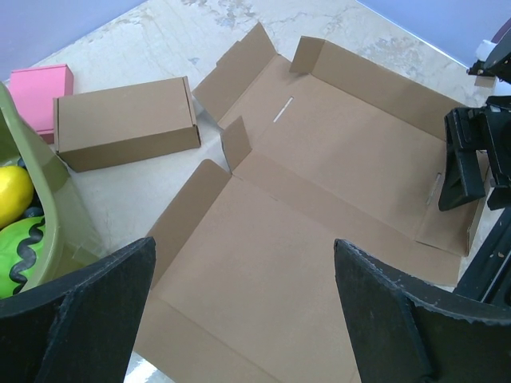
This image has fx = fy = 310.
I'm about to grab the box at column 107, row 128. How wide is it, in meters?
0.103 m, roughly.

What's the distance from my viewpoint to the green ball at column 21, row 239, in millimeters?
Roughly 261 mm.

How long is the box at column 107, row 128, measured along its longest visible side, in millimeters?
Estimated 179 mm.

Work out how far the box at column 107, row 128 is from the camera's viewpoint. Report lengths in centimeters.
Around 40.5 cm.

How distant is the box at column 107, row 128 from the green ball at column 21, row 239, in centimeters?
That's roughly 19.1 cm.

